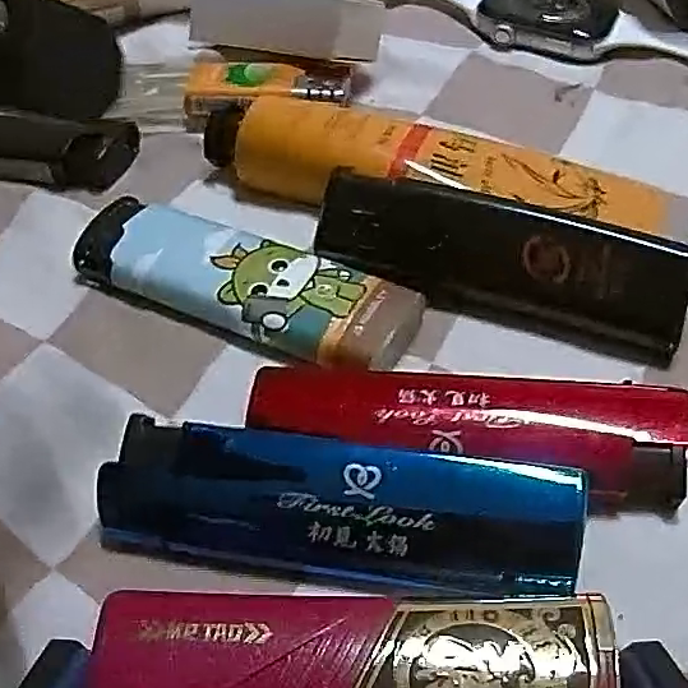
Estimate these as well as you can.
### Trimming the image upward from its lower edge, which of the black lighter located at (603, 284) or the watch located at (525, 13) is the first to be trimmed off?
the black lighter

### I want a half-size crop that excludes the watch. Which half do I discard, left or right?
right

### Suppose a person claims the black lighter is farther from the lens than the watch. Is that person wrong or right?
wrong

